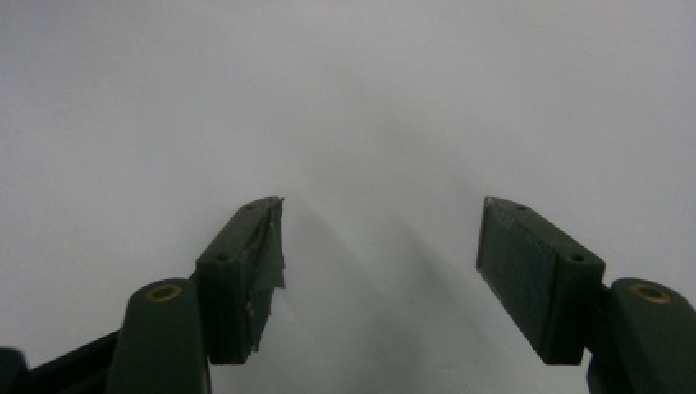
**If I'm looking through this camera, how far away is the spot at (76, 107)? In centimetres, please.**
12.2 centimetres.

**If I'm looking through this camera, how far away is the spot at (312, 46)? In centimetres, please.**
14.6 centimetres.

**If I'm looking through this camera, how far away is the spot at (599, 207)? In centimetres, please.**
15.1 centimetres.

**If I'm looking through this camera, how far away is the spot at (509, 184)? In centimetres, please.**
14.6 centimetres.

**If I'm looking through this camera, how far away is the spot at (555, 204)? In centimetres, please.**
14.7 centimetres.

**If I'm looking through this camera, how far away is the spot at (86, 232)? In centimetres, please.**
11.2 centimetres.

